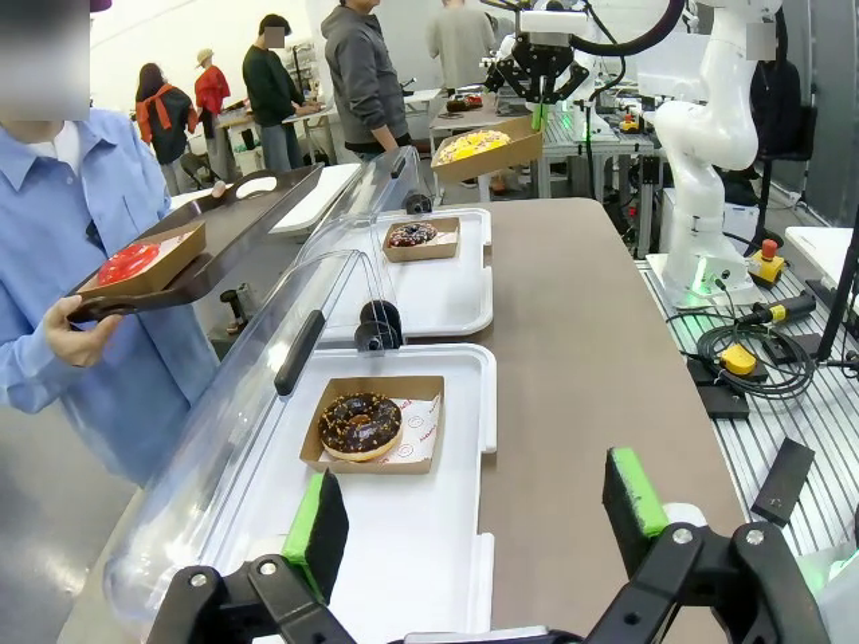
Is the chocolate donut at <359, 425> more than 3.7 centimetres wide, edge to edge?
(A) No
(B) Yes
(B) Yes
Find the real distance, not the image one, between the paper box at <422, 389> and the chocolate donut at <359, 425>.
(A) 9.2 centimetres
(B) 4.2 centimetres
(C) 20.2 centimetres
(A) 9.2 centimetres
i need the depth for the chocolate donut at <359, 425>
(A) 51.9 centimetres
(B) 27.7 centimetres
(A) 51.9 centimetres
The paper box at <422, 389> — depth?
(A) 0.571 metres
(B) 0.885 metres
(A) 0.571 metres
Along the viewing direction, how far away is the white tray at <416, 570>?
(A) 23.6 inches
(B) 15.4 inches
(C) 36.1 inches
(B) 15.4 inches
